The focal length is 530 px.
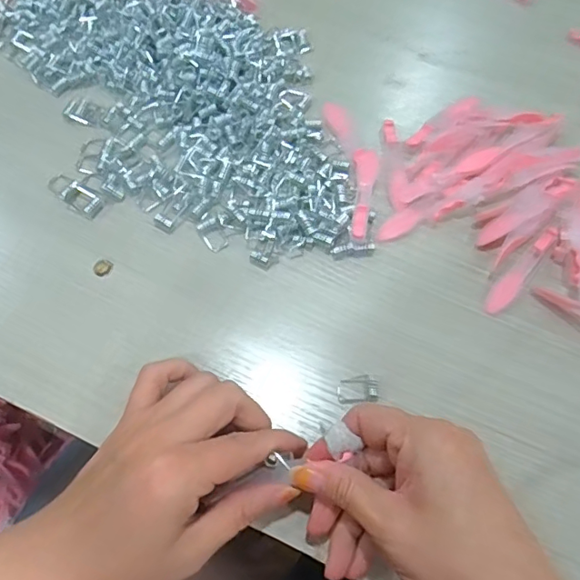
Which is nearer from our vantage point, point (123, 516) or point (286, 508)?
point (123, 516)

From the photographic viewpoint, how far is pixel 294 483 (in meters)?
0.26

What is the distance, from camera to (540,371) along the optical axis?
0.32 meters

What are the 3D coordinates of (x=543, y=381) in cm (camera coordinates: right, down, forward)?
(15.0, 5.4, 31.6)

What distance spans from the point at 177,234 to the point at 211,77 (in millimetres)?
125

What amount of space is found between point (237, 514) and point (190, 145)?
0.814 feet

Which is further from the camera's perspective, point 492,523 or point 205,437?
point 205,437

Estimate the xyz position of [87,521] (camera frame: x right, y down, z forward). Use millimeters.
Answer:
(-90, 103, 235)

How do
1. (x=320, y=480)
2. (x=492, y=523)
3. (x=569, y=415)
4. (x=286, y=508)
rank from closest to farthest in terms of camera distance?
(x=492, y=523)
(x=320, y=480)
(x=286, y=508)
(x=569, y=415)

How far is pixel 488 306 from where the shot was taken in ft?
1.09

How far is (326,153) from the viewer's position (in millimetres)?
380

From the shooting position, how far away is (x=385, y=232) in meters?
0.36

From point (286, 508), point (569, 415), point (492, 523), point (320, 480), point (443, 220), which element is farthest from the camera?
point (443, 220)

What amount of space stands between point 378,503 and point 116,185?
263 mm

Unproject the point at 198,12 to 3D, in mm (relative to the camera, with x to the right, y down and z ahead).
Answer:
(-72, -218, 416)

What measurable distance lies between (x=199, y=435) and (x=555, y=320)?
8.96 inches

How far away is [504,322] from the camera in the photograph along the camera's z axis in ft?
1.08

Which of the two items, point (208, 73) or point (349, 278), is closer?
point (349, 278)

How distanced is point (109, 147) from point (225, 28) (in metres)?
0.14

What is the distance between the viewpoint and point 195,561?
24.3cm

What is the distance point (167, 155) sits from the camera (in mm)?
375

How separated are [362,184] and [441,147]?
65mm

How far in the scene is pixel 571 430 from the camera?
305 mm
